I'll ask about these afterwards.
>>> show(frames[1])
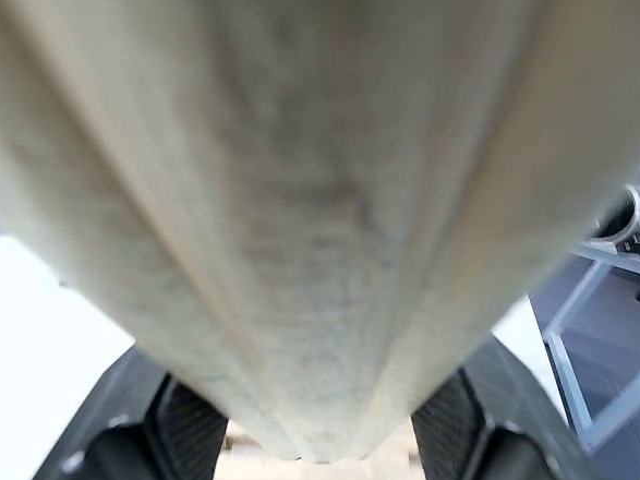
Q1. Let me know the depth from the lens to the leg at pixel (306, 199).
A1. 37 mm

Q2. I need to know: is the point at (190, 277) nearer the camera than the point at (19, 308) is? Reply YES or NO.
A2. YES

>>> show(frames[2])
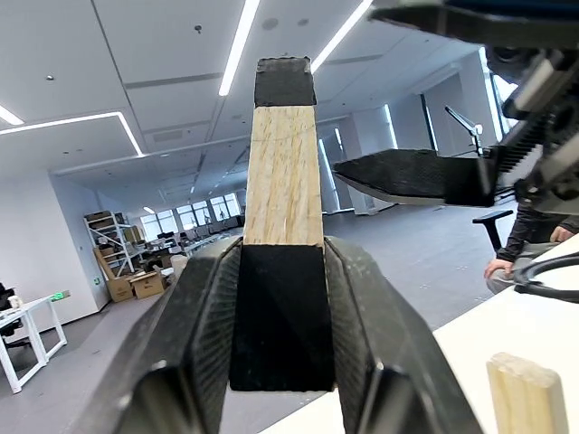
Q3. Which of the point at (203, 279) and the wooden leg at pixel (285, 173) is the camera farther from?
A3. the wooden leg at pixel (285, 173)

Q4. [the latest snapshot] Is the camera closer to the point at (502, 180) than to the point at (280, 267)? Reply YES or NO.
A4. NO

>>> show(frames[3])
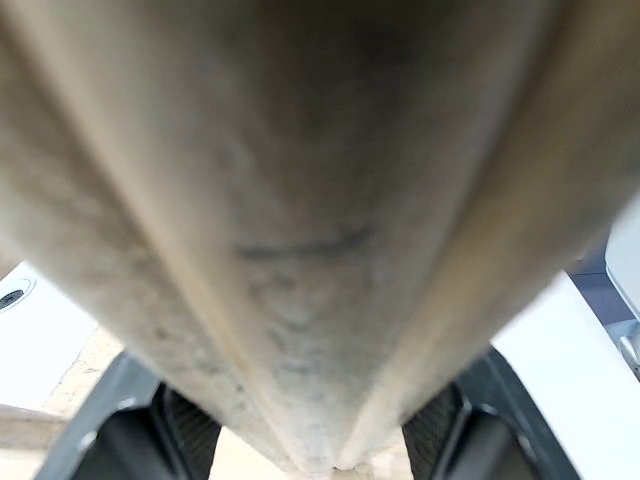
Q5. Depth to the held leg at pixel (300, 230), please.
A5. 37 mm

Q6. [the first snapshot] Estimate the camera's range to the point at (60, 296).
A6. 355 mm

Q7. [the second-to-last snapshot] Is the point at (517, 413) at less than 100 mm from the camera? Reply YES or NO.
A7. NO

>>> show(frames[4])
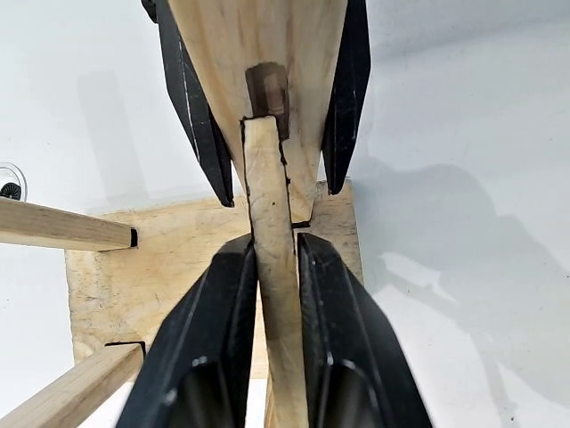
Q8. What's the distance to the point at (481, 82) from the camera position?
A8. 195 mm

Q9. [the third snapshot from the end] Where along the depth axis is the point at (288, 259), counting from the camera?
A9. 89 mm

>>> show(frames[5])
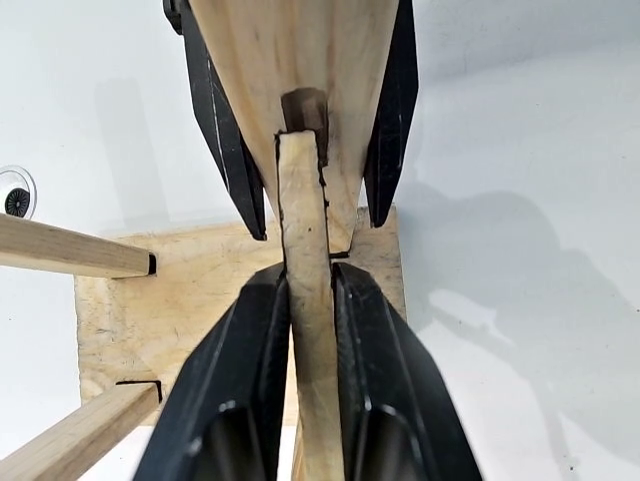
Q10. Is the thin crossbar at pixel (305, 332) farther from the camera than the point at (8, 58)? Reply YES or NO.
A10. NO

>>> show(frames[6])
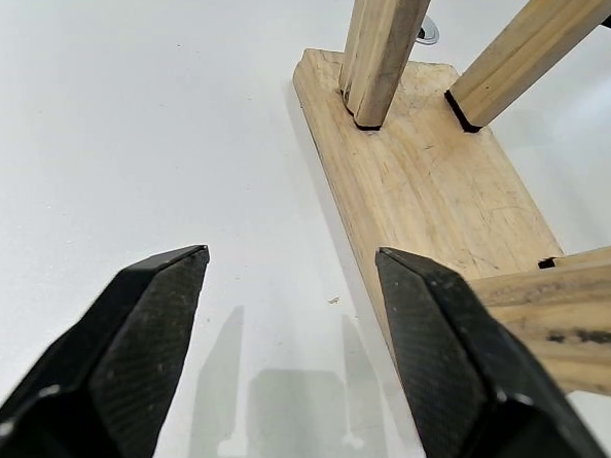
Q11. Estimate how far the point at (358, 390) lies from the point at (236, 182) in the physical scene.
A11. 129 mm

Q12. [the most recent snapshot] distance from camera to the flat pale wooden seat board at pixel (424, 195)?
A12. 184 mm

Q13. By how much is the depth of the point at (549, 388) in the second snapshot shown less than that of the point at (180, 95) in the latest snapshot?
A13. 58 mm

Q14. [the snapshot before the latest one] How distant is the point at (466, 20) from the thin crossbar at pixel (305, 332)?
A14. 240 mm

